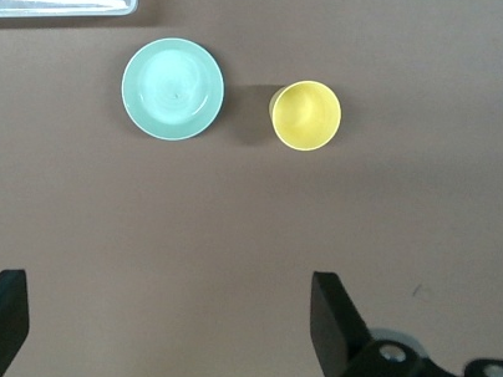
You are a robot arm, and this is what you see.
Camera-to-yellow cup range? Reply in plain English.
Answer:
About 58.7 cm from the camera.
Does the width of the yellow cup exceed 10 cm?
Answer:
no
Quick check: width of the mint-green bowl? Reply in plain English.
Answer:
Best guess: 12.2 cm.
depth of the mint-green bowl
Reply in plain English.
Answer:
Looks like 60.6 cm.
